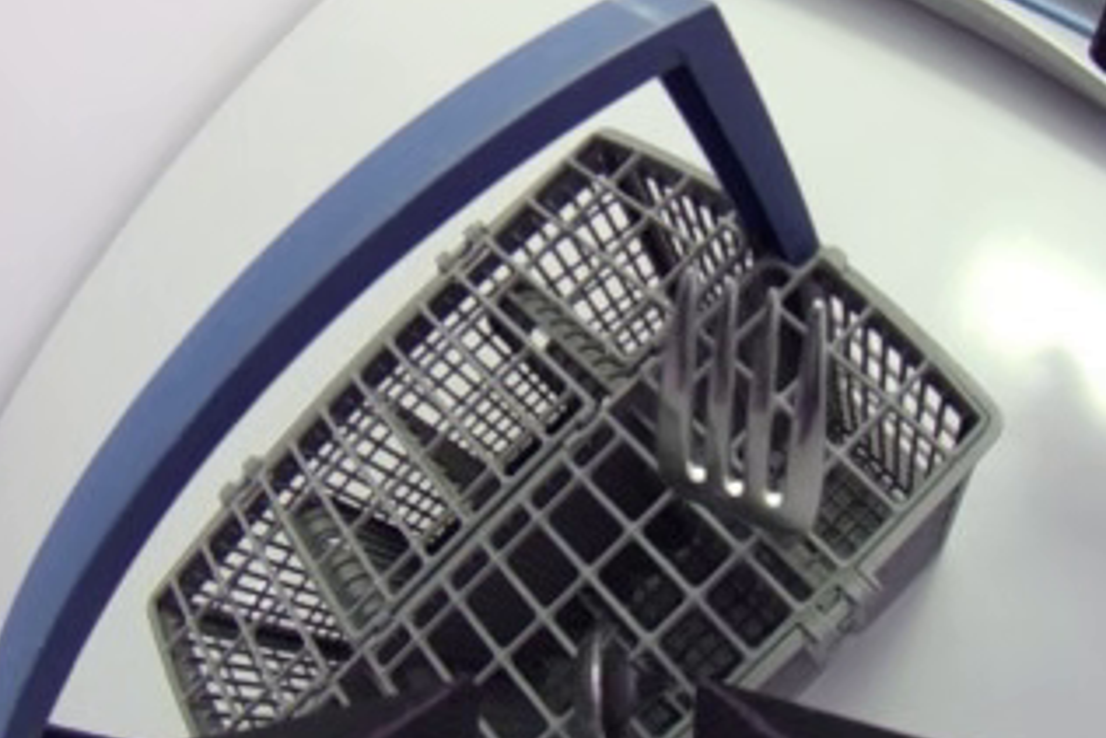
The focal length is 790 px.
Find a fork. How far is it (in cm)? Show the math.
Position in the image: (736, 491)
Edge pixels: (659, 395), (823, 406)
Apparent span = √((823 - 659)² + (406 - 395)²) = 164 px
Physical span ≈ 3.8 cm
Depth = focal length × physical span / apparent span = 790 × 3.8 / 164 = 18.3 cm
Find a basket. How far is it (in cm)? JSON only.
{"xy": [463, 526], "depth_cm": 19.8}
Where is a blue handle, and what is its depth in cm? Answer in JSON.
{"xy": [642, 36], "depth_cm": 11.0}
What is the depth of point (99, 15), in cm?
42.6
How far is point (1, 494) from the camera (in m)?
0.50
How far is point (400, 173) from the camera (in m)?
0.11
